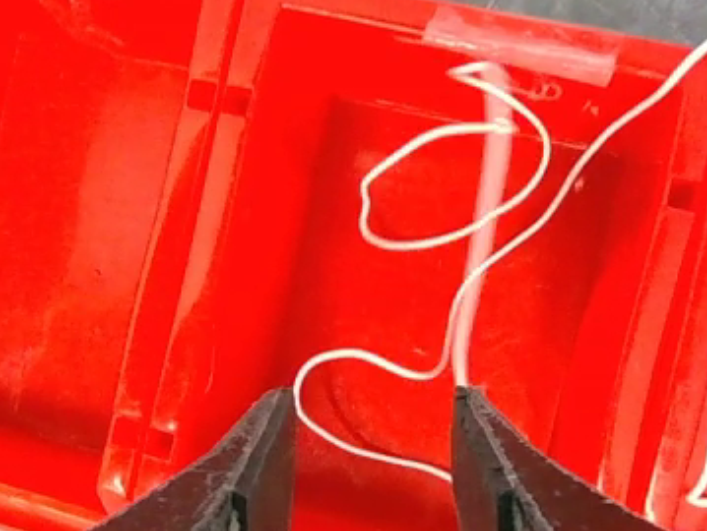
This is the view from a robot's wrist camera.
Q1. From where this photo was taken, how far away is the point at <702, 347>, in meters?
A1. 0.175

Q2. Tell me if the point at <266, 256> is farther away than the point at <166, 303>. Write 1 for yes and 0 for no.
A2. 1

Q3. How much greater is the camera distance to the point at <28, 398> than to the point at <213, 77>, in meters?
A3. 0.084

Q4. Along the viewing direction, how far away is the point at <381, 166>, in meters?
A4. 0.266

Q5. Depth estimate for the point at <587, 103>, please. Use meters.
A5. 0.199

